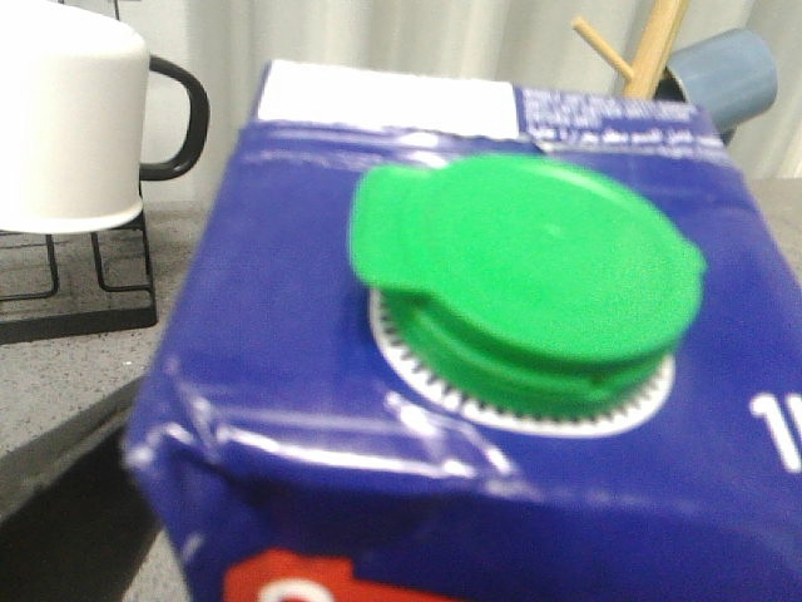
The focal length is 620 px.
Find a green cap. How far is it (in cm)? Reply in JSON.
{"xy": [533, 279], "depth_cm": 5.6}
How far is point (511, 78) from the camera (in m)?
0.558
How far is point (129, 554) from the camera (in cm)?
9.0
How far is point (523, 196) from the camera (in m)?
0.063
